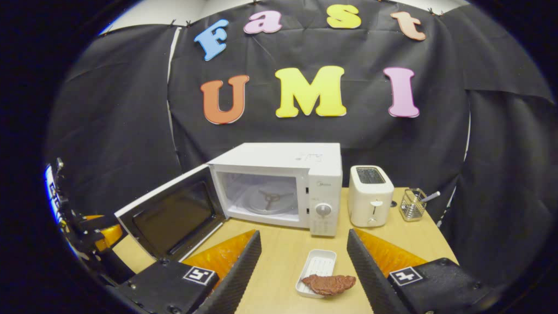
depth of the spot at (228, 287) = 6.5 centimetres.
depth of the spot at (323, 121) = 84.4 centimetres.
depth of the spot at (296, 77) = 83.7 centimetres.
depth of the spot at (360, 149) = 81.3 centimetres.
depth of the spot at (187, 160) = 95.2 centimetres.
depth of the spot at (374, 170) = 56.5 centimetres.
